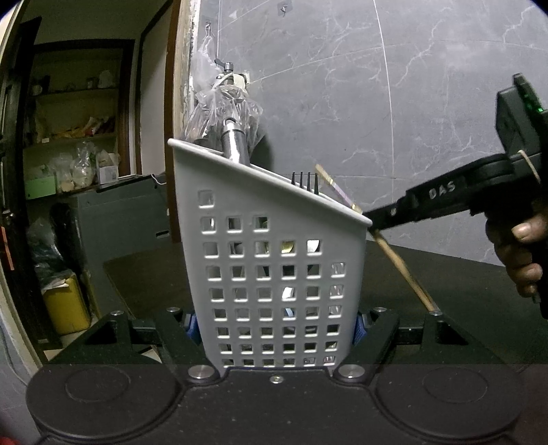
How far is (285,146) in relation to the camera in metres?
0.67

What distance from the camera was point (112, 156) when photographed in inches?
60.69

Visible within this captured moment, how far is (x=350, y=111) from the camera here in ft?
1.69

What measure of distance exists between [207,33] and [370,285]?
3.227 feet

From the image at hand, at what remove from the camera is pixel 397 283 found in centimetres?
34.1

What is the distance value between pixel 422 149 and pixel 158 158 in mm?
1412

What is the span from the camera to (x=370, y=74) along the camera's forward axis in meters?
0.45

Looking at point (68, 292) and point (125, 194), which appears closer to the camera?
point (125, 194)

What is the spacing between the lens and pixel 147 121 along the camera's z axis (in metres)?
1.43

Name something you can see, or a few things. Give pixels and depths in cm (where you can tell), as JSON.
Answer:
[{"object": "metal handle", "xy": [233, 143], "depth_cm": 55.0}, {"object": "clear plastic bag", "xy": [219, 103]}, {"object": "grey utensil caddy", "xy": [270, 273], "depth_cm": 9.2}, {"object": "pale chopstick", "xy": [404, 273]}, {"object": "dark matte table", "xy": [462, 273], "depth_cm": 34.8}, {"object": "fork", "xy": [308, 182]}]

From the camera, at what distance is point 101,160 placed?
4.921ft

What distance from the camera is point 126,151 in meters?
1.60

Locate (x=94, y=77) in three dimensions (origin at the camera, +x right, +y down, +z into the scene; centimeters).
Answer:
(-140.5, -121.9, 128.4)

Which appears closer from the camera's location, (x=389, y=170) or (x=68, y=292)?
(x=389, y=170)

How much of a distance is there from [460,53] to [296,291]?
0.56m

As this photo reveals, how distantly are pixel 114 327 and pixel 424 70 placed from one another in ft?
1.94

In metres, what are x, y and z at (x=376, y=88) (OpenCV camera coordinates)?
(0.212, -0.320, 0.457)

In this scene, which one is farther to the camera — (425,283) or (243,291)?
(425,283)
